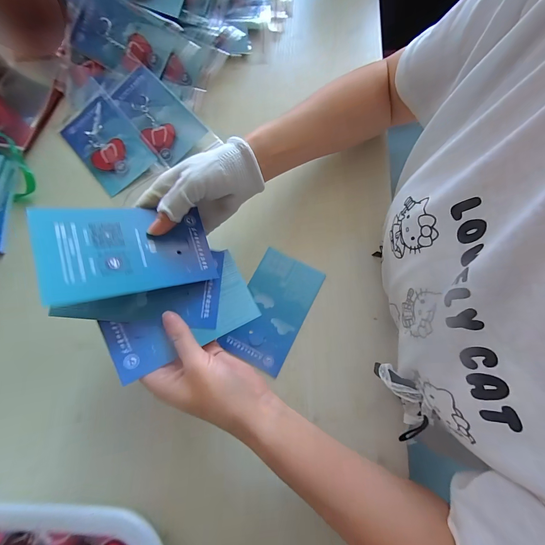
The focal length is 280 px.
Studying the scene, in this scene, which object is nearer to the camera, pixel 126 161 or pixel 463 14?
pixel 463 14

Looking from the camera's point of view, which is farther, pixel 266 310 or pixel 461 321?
pixel 266 310

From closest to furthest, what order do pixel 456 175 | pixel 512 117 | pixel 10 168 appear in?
pixel 512 117 < pixel 456 175 < pixel 10 168

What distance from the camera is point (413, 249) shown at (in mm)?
242

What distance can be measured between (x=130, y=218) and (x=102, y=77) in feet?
0.985

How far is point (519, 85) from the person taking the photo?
16.7cm

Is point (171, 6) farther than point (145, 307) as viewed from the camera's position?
Yes

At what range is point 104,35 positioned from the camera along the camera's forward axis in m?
0.393

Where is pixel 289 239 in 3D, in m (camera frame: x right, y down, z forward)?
(0.021, -0.042, 0.348)

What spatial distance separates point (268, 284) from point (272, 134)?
16.4 cm

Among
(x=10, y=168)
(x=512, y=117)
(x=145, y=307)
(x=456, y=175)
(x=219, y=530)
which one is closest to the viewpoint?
(x=512, y=117)

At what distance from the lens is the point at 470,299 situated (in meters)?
0.182

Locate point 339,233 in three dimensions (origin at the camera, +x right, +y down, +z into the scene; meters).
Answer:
(0.084, -0.049, 0.346)

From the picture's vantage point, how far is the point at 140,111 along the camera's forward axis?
1.253 ft

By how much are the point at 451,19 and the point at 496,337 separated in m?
0.261

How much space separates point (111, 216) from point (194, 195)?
0.073 meters

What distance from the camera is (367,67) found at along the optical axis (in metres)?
0.320

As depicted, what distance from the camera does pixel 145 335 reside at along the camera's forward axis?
0.792ft

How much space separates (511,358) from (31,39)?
69.2 cm

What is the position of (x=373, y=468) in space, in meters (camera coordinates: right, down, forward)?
(0.091, 0.177, 0.249)

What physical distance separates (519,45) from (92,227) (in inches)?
12.96

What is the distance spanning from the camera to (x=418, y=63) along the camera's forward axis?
266 millimetres

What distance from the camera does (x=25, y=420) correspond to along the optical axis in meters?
0.332
